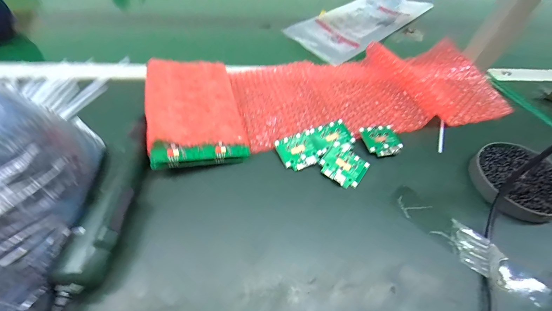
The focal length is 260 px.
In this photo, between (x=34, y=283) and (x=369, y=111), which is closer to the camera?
(x=34, y=283)

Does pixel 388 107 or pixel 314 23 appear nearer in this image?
pixel 388 107

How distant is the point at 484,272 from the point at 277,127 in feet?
0.993

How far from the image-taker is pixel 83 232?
252mm

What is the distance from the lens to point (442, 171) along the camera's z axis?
0.359m

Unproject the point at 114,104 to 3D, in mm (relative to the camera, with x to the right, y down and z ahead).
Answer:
(-314, -100, 499)

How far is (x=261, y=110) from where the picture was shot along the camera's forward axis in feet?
1.375

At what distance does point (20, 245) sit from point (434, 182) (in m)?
0.456

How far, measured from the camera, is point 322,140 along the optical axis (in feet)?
1.248

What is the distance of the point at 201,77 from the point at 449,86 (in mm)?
455

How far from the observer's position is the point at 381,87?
475mm

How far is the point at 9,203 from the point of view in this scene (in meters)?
0.211

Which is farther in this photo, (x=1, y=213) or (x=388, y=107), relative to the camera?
(x=388, y=107)

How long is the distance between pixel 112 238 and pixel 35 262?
0.192ft

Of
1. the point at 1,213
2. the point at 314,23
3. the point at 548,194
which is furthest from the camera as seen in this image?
the point at 314,23

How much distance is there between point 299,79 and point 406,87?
185 millimetres

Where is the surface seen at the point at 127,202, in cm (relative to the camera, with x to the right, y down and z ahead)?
(-16.7, 5.2, 28.8)

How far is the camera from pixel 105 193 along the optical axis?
280 millimetres

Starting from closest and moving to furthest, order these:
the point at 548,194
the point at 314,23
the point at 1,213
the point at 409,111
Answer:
the point at 1,213 < the point at 548,194 < the point at 409,111 < the point at 314,23

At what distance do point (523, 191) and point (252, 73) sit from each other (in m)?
0.441

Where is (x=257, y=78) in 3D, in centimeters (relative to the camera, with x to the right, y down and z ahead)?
(-3.4, -14.3, 47.9)

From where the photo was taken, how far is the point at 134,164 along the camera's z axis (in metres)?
0.323

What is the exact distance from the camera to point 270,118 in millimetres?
399
